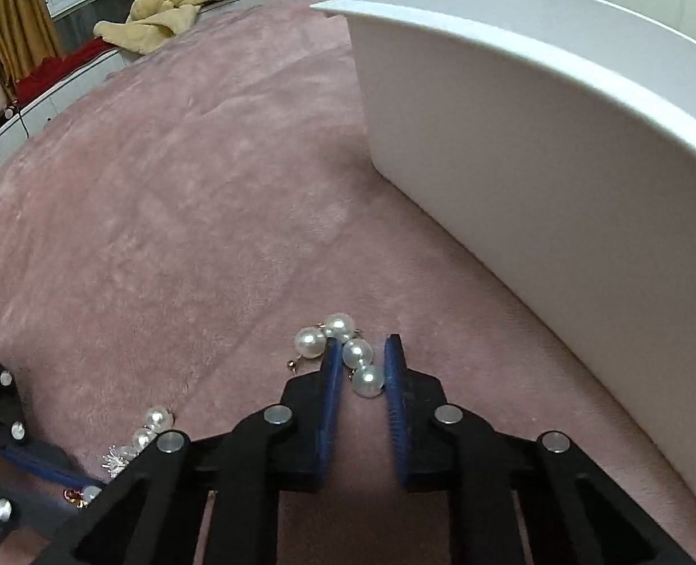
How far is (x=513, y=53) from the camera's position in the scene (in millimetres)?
57

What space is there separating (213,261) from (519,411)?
13.9 centimetres

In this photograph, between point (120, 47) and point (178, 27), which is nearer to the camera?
point (120, 47)

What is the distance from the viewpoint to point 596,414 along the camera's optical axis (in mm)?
93

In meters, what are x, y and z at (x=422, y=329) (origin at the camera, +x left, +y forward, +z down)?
(-0.027, 0.126, 0.017)

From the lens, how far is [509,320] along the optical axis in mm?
122

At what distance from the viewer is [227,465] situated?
2.58 inches

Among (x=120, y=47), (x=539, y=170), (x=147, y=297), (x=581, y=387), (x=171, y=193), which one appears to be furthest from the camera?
(x=120, y=47)

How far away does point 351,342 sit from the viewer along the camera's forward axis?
0.122 metres

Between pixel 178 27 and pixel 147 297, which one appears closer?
pixel 147 297

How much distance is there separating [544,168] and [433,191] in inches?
2.71

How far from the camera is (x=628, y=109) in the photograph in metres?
0.041

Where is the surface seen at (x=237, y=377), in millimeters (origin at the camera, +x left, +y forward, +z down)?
(41, 124, 36)

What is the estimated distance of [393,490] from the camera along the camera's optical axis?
93mm

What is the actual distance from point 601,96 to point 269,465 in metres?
0.101

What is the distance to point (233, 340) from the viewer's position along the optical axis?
0.135 m

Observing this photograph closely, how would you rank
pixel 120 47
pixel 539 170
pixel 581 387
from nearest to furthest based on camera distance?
pixel 539 170, pixel 581 387, pixel 120 47

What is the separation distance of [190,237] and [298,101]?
0.421 feet

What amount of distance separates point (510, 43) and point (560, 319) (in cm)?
9.1

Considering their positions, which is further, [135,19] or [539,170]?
[135,19]

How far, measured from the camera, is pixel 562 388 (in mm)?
102

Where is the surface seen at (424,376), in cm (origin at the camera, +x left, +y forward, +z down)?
(-2.2, 9.7, 2.8)

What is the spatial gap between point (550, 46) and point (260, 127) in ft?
0.610
